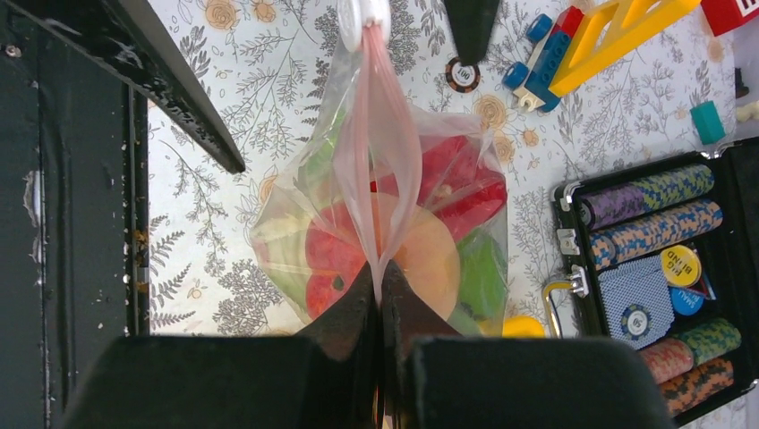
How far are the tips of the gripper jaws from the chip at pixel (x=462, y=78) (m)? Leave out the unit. 0.323
